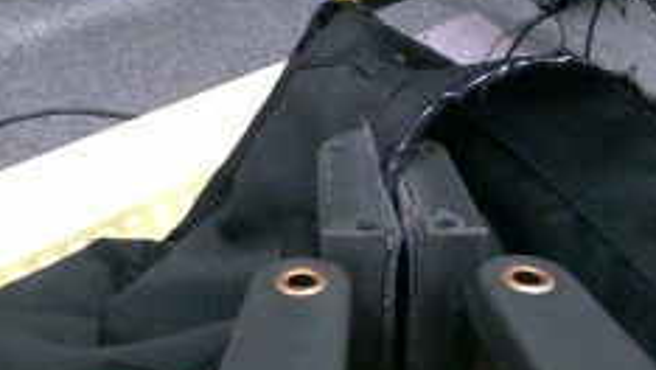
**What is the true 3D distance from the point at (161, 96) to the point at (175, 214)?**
1.05 metres

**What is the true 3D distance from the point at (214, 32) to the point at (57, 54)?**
0.36 metres

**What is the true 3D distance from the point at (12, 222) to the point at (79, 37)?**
1.13 metres

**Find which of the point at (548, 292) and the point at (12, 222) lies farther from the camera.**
The point at (12, 222)

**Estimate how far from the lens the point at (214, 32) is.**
1.47 metres

